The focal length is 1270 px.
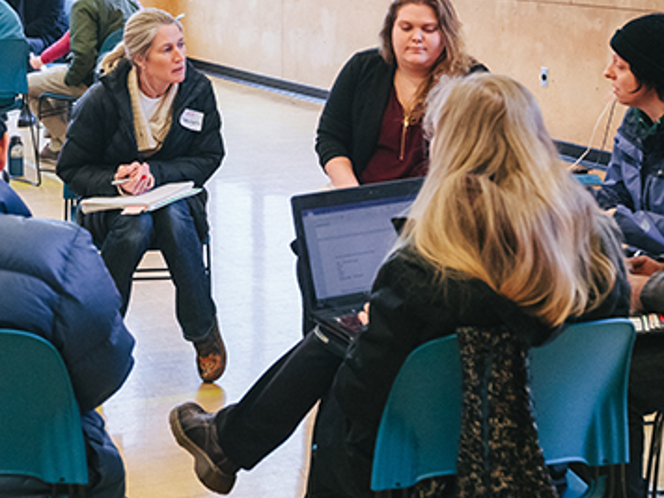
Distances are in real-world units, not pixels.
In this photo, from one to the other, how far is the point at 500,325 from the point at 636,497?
0.94 metres

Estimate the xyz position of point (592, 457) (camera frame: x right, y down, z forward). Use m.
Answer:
(0.49, 0.39, 2.51)

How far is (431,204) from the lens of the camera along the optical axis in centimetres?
233

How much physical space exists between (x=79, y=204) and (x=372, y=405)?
85.2 inches

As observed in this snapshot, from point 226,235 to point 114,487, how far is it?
12.7 ft

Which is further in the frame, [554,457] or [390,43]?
[390,43]

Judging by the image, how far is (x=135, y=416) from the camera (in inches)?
158

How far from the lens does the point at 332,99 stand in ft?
13.4

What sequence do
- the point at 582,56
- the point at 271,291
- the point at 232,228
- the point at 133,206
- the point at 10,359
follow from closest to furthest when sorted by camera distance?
the point at 10,359 < the point at 133,206 < the point at 271,291 < the point at 232,228 < the point at 582,56

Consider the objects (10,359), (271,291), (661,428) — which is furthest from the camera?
(271,291)

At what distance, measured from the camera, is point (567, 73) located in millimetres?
8048

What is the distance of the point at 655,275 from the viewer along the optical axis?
2.95 metres

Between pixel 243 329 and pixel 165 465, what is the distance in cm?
128

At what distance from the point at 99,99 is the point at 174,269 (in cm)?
63

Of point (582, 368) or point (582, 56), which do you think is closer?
point (582, 368)

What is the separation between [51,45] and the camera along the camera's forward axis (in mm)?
8456

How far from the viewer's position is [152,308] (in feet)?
17.0

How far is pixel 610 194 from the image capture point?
3.81 meters

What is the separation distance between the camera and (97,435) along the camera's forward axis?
2423 millimetres

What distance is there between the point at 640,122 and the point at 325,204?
3.65 ft

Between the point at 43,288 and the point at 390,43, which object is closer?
the point at 43,288

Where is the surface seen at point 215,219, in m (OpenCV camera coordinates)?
(-0.61, -0.15, 6.61)

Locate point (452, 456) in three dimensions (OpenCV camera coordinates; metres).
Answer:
(0.21, 0.38, 2.38)
